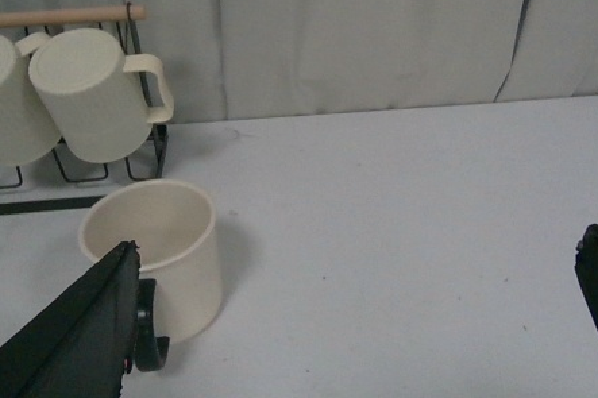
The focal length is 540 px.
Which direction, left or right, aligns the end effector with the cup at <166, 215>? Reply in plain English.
From the hand's current position, the cup at <166, 215> is to the left.
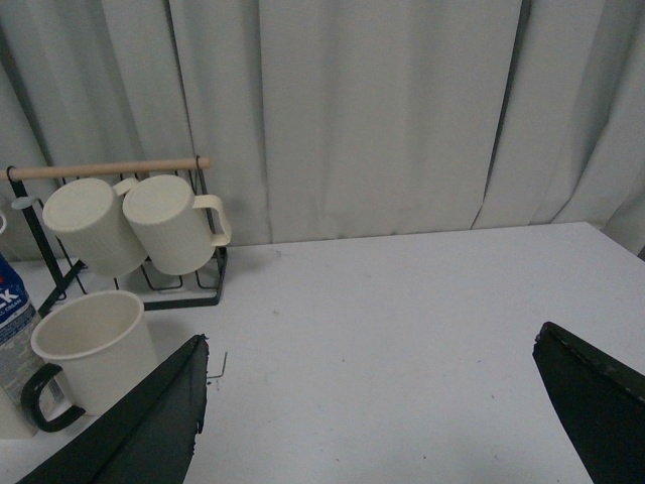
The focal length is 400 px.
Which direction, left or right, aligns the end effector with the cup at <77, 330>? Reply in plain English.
From the hand's current position, the cup at <77, 330> is to the left.
